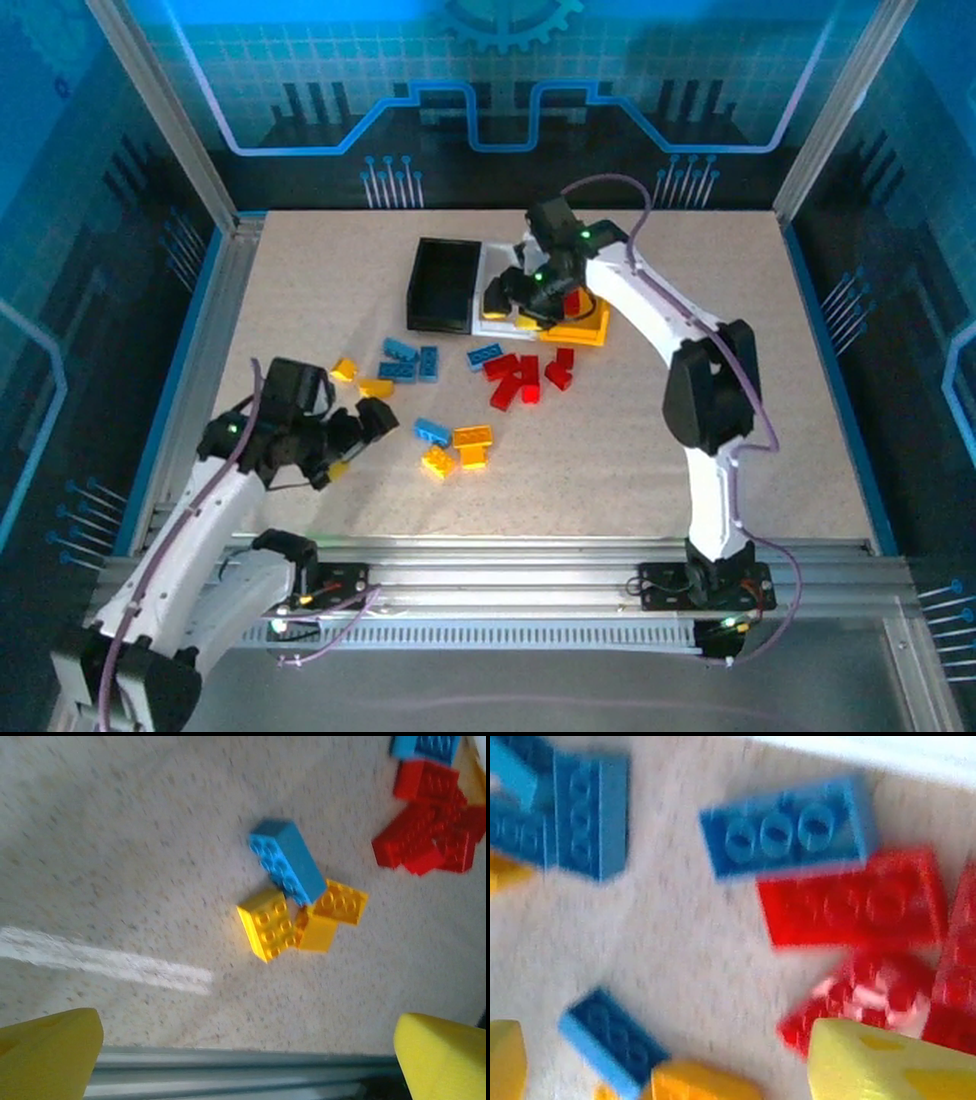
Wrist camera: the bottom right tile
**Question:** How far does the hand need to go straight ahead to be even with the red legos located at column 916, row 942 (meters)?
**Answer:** About 0.076 meters

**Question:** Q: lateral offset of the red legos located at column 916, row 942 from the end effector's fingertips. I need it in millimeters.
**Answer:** 88 millimeters right

